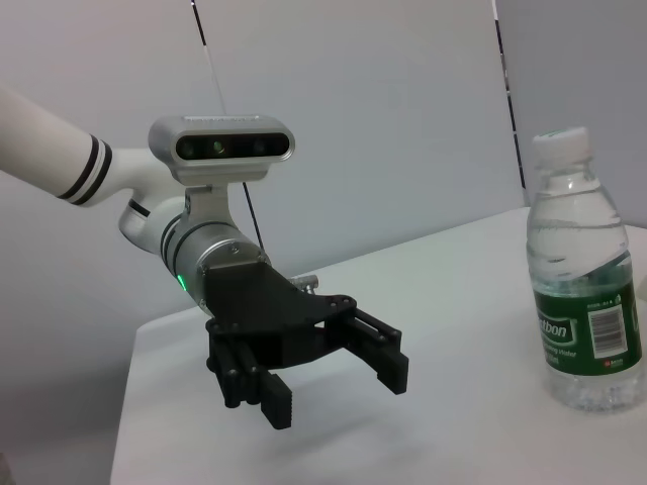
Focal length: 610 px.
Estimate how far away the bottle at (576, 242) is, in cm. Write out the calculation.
Physical size ~ 17.8 cm
Opposite edges: (558, 132), (604, 412)
Size in pixels = sqrt((604 - 558)**2 + (412 - 132)**2) = 284 px
Distance = focal length * physical size / size in pixels = 610 * 17.8 / 284 = 38.2 cm
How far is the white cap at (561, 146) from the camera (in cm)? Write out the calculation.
Physical size ~ 2.1 cm
Opposite edges: (559, 130), (565, 166)
Size in pixels = sqrt((565 - 559)**2 + (166 - 130)**2) = 36 px
Distance = focal length * physical size / size in pixels = 610 * 2.1 / 36 = 35.6 cm
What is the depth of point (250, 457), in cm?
44.0
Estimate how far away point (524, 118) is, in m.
0.870
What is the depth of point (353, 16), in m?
0.824
